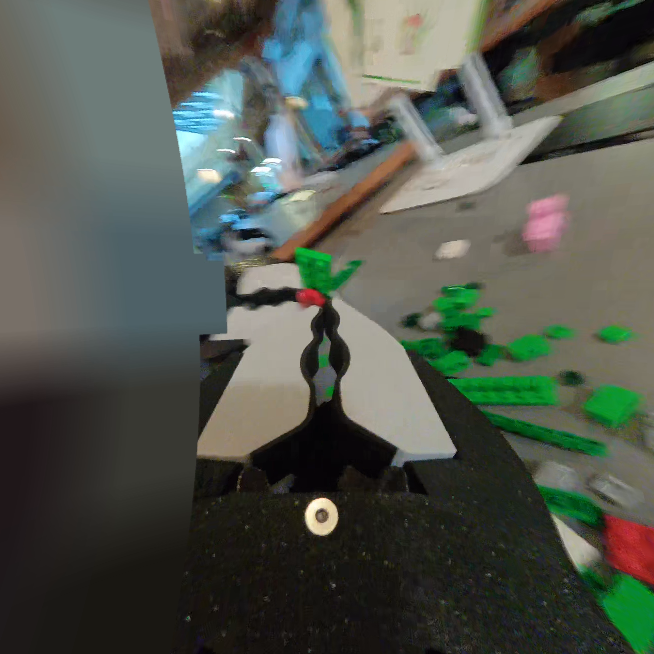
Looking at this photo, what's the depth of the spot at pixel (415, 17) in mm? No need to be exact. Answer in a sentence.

The distance between the camera and the spot at pixel (415, 17) comes out to 273mm.

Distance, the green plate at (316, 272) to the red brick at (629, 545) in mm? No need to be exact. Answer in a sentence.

Between the green plate at (316, 272) and the red brick at (629, 545), the distance is 150mm.

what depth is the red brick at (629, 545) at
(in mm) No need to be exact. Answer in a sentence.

From the viewpoint of this photo, the red brick at (629, 545) is 93mm away.

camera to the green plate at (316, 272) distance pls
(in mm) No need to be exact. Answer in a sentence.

In this image, the depth of the green plate at (316, 272) is roughly 128mm.

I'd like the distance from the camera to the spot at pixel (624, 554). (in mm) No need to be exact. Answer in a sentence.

From where the picture was taken, the spot at pixel (624, 554) is about 92mm away.

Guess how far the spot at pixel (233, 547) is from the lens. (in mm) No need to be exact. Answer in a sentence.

The distance between the lens and the spot at pixel (233, 547) is 46mm.

